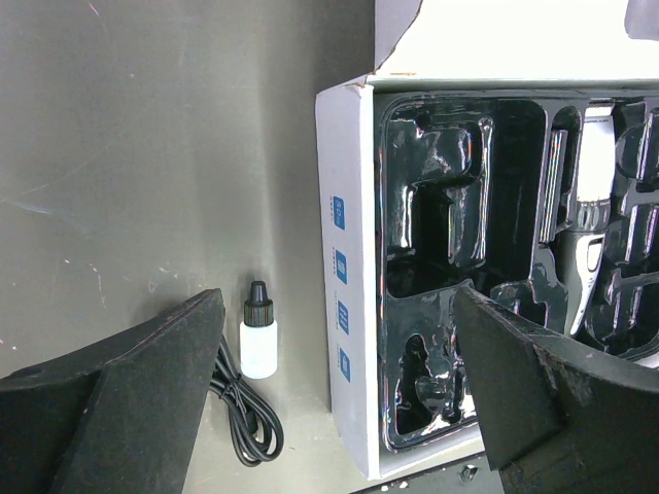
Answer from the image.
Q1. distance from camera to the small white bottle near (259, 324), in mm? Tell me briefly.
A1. Approximately 218 mm.

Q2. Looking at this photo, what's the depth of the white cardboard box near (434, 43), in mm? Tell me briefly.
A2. Depth: 164 mm.

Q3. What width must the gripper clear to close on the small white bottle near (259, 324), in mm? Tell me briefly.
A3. I'd say 20 mm.

